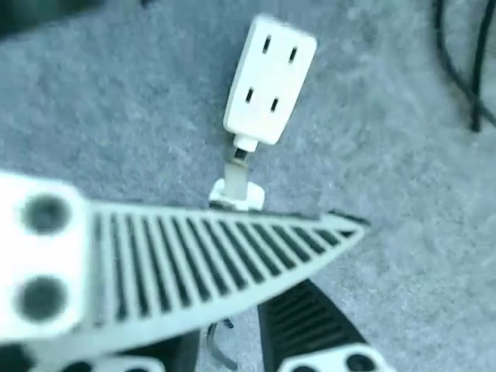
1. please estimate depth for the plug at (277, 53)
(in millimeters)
146mm
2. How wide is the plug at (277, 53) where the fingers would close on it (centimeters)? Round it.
3cm
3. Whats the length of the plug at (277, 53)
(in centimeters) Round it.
6cm
